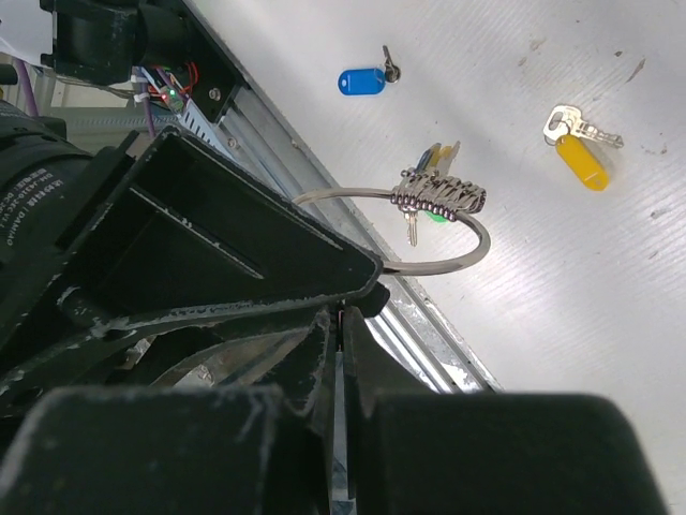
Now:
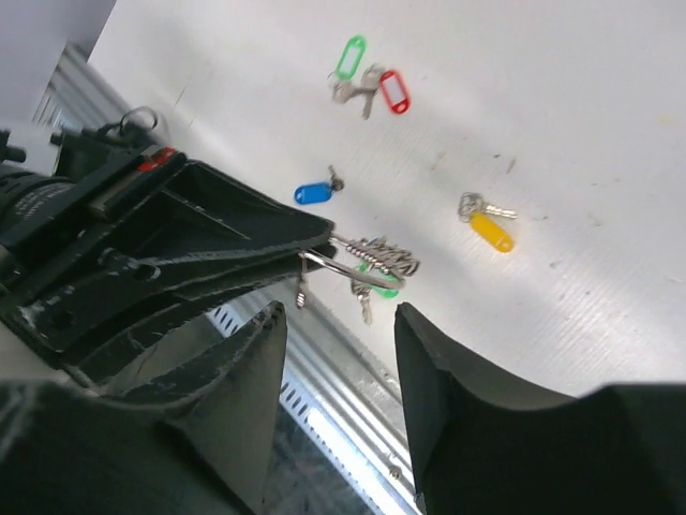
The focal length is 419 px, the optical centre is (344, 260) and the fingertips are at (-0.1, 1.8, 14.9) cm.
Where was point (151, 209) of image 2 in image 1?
[119, 215]
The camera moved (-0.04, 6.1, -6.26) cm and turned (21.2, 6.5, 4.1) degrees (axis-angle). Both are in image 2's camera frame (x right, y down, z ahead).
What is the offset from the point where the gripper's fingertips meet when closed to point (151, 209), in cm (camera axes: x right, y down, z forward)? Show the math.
In image 1: (119, 215)
Lens distortion: small
With the camera's turn undone = (119, 215) rotated by (-21.2, -6.5, -4.1) degrees = (46, 396)
Parallax in y = 396 − 209 = 187 px
Pixels from centre = 396 − 260 = 136 px
Depth = (focal length × move down − pixels from centre × move ahead) / parallax = (419 × 6.1 − 136 × (-6.26)) / 187 = (2555.9 − (-851.36)) / 187 = 3407.26 / 187 = 18.2 cm
Right of the camera = (x − centre x) × depth / focal length = (151 − 344) × 18.2 / 419 = -8.4 cm
Down from the camera = (y − centre y) × depth / focal length = (209 − 260) × 18.2 / 419 = -2.2 cm
From the fingertips = (right, down, depth) − fingertips = (-8.4, -2.2, 18.2) − (-0.1, 1.8, 14.9) = (-8.3, -4.0, 3.3) cm
Between the fingers? no
